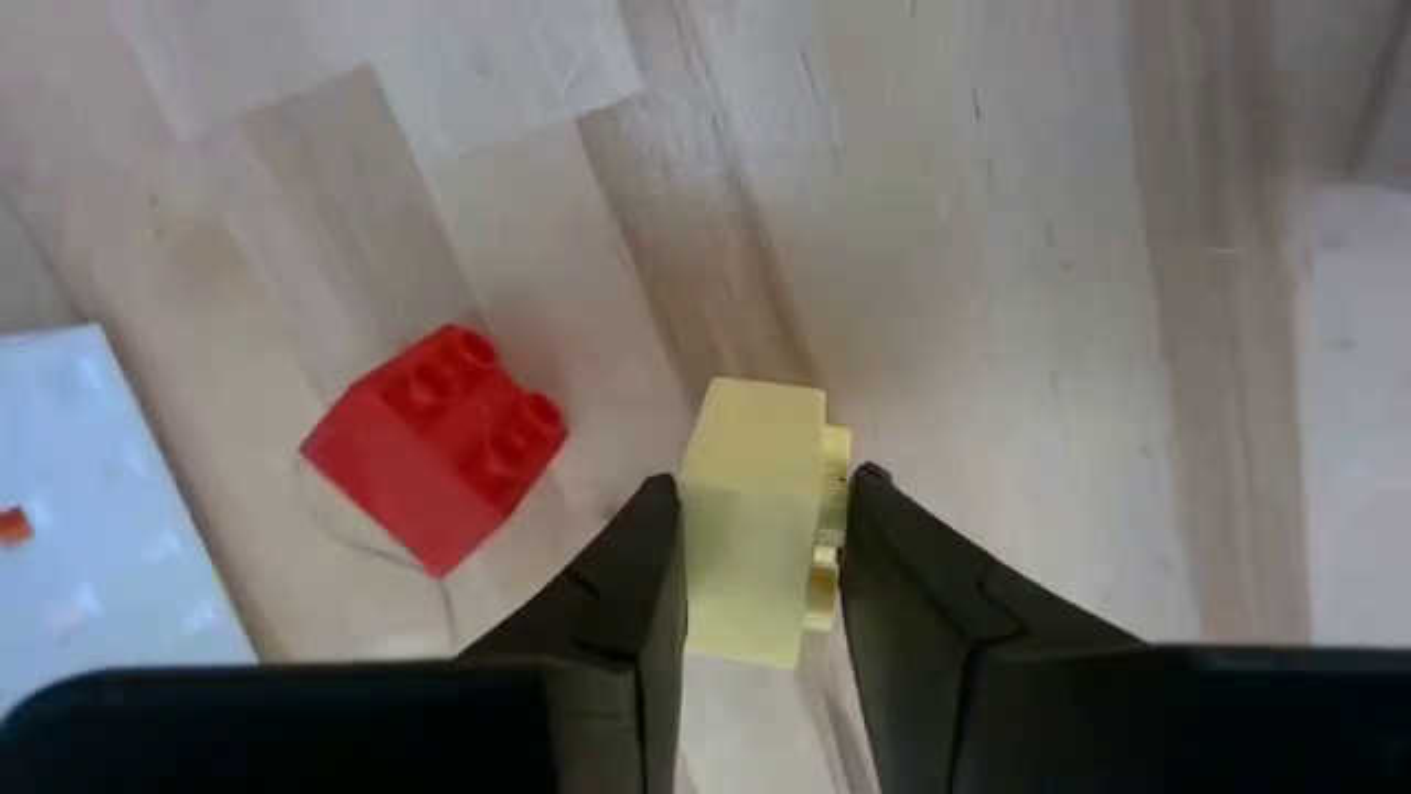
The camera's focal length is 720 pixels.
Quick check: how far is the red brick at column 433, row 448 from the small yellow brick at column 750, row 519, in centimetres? Around 5.1 cm
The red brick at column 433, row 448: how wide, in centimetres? Around 3.1 cm
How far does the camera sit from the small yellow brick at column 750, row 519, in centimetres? Around 9.9 cm
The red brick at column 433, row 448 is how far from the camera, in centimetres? Around 11.2 cm
